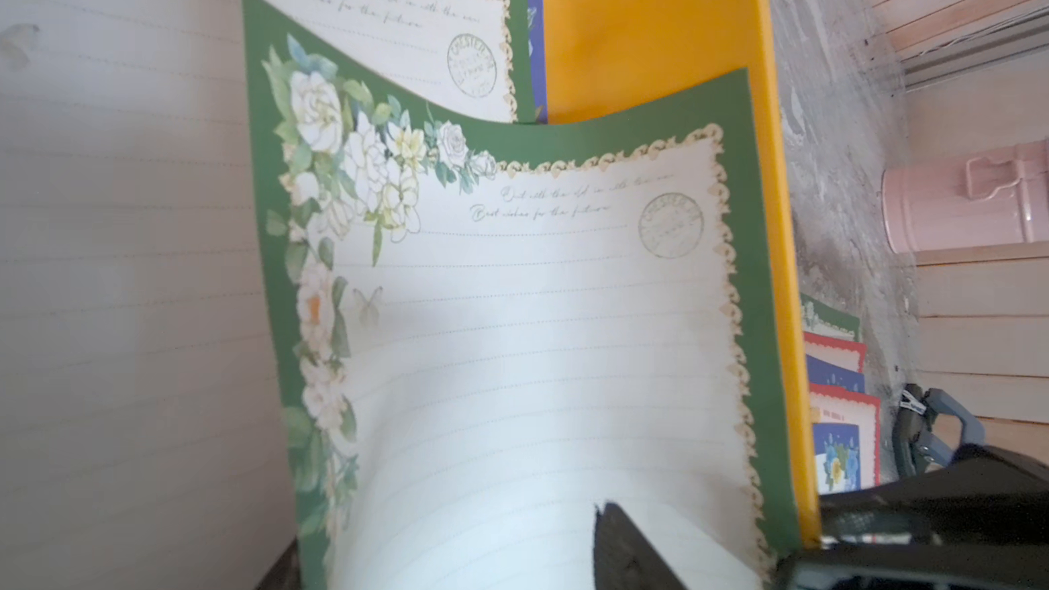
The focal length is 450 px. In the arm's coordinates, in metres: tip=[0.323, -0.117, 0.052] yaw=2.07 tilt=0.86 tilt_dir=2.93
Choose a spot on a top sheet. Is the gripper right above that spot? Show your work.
Top sheet: pixel (530, 345)
Where the gripper would land: (409, 494)
Error right in the picture: about 0.041 m
Error up in the picture: about 0.033 m
Picture right, in the arm's axes = (cos(yaw), sin(yaw)) = (cos(2.07), sin(2.07)) = (-0.479, 0.878)
Picture up, in the arm's axes = (-sin(yaw), cos(yaw)) = (-0.878, -0.479)
Move = error right * picture right + error up * picture up = 0.041 * (-0.479, 0.878) + 0.033 * (-0.878, -0.479) = (-0.049, 0.020) m
New position = tip + move = (0.323, -0.117) + (-0.049, 0.020) = (0.274, -0.097) m
Length of the move = sqrt((-0.049)^2 + 0.020^2) = 0.053 m
Lined up (within 0.02 m)? 0.053 >= 0.02, so no
